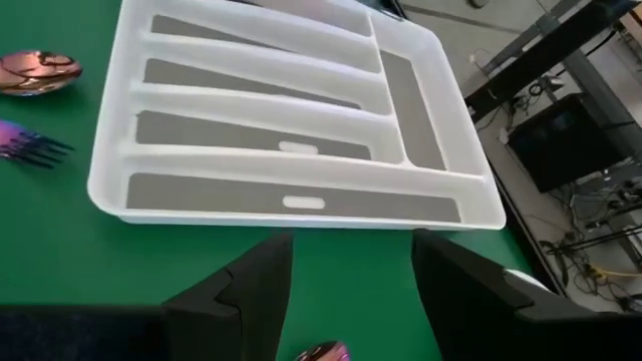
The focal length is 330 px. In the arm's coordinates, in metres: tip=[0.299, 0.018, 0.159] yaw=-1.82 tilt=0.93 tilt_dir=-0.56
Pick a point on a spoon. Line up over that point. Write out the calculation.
Spoon: pixel (36, 69)
Spot straight below the gripper: (252, 307)
Offset right in the image ≈ -0.177 m
Offset up in the image ≈ 0.145 m
Image right, in the arm's axes = (cos(yaw), sin(yaw)) = (cos(-1.82), sin(-1.82)) = (-0.247, -0.969)
Image up, in the arm's axes = (-sin(yaw), cos(yaw)) = (0.969, -0.247)
Move = offset right * image right + offset up * image up = -0.177 * (-0.247, -0.969) + 0.145 * (0.969, -0.247) = (0.184, 0.136) m
Goal = tip + move = (0.299, 0.018) + (0.184, 0.136) = (0.483, 0.154) m
Distance to move = sqrt(0.184^2 + 0.136^2) = 0.229 m
Lined up to begin with (within 0.02 m)? 0.229 >= 0.02, so no
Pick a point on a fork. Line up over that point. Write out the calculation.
Fork: pixel (29, 140)
Spot straight below the gripper: (252, 307)
Offset right in the image ≈ -0.170 m
Offset up in the image ≈ 0.097 m
Image right, in the arm's axes = (cos(yaw), sin(yaw)) = (cos(-1.82), sin(-1.82)) = (-0.247, -0.969)
Image up, in the arm's axes = (-sin(yaw), cos(yaw)) = (0.969, -0.247)
Move = offset right * image right + offset up * image up = -0.170 * (-0.247, -0.969) + 0.097 * (0.969, -0.247) = (0.136, 0.141) m
Goal = tip + move = (0.299, 0.018) + (0.136, 0.141) = (0.435, 0.159) m
Distance to move = sqrt(0.136^2 + 0.141^2) = 0.196 m
Lined up to begin with (within 0.02 m)? 0.196 >= 0.02, so no
